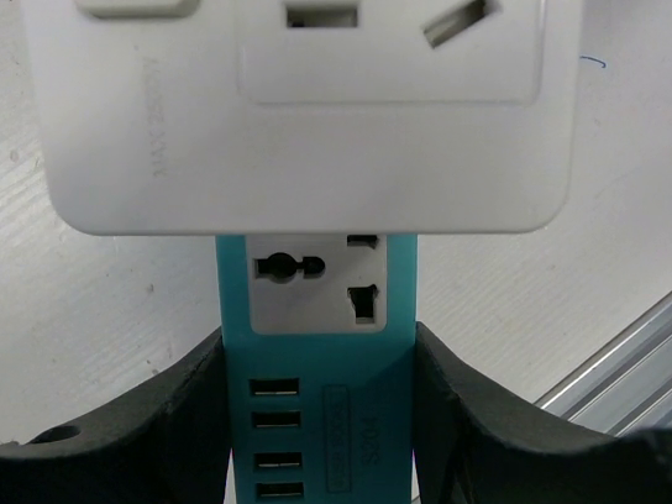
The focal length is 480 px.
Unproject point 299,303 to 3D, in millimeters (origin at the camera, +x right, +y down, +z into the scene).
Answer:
(-9, 12, 115)

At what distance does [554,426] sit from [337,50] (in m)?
0.066

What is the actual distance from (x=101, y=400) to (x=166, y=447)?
0.466 ft

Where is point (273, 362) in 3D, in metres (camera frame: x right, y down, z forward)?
(-0.015, 0.027, 0.119)

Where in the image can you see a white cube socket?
(297, 84)

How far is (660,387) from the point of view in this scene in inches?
10.27

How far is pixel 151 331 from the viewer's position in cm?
20.0

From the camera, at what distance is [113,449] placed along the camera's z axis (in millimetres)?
63

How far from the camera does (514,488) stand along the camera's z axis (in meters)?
0.060

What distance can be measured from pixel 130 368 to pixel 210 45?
16.5cm

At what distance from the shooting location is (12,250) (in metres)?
0.183

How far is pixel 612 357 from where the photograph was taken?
25.1cm

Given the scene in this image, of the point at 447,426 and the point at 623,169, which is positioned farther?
the point at 623,169

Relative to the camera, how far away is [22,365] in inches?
7.54

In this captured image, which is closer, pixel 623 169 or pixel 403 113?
pixel 403 113

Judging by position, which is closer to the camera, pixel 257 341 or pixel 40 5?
pixel 40 5

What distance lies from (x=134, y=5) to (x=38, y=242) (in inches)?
5.79

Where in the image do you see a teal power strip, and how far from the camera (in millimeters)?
[318,449], 123 millimeters

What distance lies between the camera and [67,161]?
75 mm
